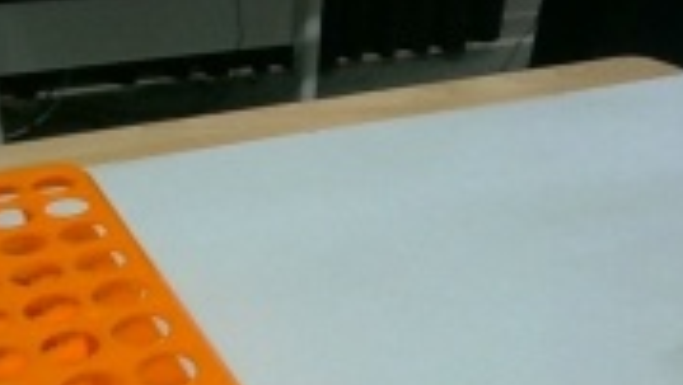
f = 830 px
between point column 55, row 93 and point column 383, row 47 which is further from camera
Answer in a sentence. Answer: The farther one is point column 383, row 47.
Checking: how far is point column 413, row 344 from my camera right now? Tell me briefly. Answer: 34.0 centimetres.
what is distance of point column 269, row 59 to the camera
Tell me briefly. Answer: Maybe 246.9 centimetres.
